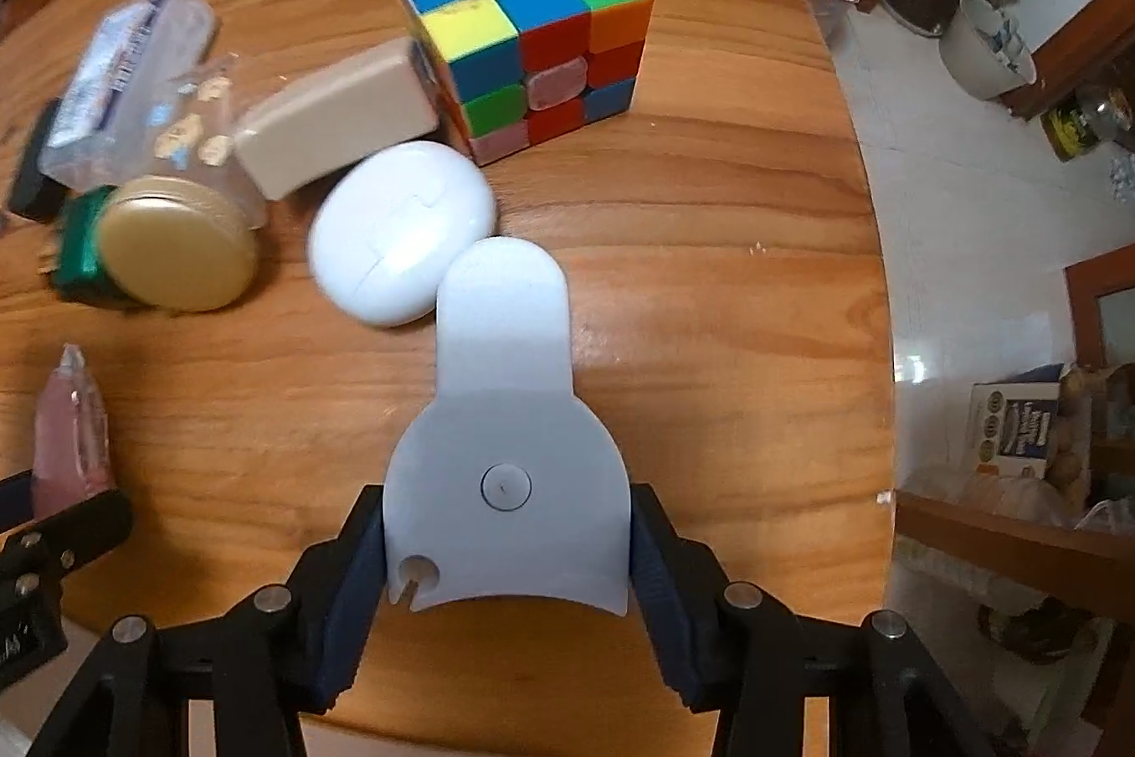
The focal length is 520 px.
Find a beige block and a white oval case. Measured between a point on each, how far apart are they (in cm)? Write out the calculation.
Beige block: at (339, 124), depth: about 12.4 cm
White oval case: at (402, 233), depth: about 12.6 cm
Gap across the image: about 3.7 cm
Depth gap = 12.6 - 12.4 = 0.2 cm
Distance = sqrt(gap across the image^2 + depth gap^2) = sqrt(3.7^2 + 0.2^2) = 3.7 cm
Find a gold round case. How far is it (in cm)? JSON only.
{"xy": [176, 254], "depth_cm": 12.0}
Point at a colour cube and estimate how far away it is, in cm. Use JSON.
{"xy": [527, 23], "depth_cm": 9.5}
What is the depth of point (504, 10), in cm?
9.6
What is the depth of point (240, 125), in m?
0.119
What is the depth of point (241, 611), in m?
0.070
